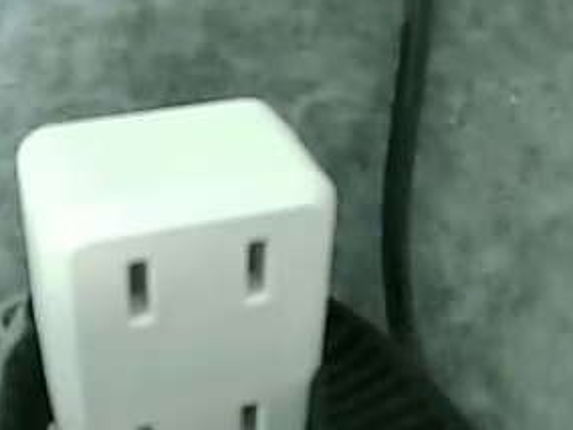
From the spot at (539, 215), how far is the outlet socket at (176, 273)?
68 millimetres or so.
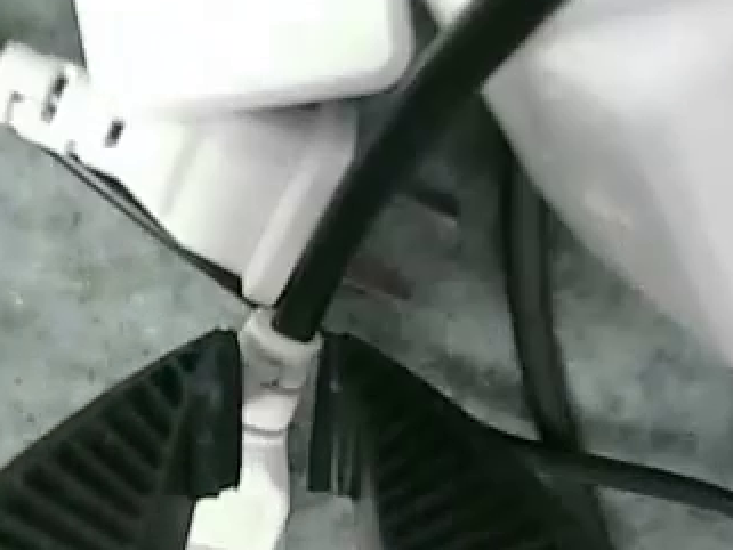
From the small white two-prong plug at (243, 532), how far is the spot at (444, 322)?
38 millimetres or so.
